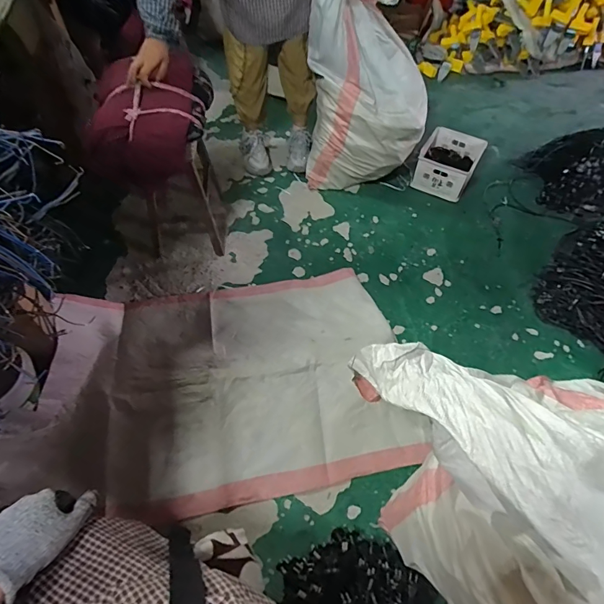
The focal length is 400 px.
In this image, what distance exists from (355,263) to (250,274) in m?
0.387

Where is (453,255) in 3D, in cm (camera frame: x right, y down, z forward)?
(57.3, -17.5, 150.6)

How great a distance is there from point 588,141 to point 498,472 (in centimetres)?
176.5

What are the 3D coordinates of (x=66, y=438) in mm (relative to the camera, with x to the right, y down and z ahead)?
(-665, 383, 1122)

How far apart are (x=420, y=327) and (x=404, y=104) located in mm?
770

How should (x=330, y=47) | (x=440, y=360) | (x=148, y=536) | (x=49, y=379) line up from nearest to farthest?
(x=148, y=536)
(x=440, y=360)
(x=49, y=379)
(x=330, y=47)

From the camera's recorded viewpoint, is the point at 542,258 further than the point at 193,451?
Yes

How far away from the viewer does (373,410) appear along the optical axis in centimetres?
115.7

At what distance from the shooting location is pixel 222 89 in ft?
7.353

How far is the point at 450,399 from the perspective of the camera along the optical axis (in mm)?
525

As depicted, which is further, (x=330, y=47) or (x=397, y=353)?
(x=330, y=47)

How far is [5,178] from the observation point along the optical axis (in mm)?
499

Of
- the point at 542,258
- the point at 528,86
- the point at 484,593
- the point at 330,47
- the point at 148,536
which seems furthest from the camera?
the point at 528,86

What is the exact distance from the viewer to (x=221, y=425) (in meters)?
1.117

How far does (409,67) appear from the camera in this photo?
54.40 inches

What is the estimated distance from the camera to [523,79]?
2.229 meters

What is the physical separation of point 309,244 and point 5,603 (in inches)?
50.42

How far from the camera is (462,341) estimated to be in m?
1.307

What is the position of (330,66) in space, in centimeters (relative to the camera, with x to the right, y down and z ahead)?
(9.6, -79.9, 135.2)

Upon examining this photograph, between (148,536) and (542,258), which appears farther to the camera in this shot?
(542,258)

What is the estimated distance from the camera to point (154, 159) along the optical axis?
110.0cm

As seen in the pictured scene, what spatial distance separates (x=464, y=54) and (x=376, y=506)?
2.368m

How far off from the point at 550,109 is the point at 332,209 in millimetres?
1414
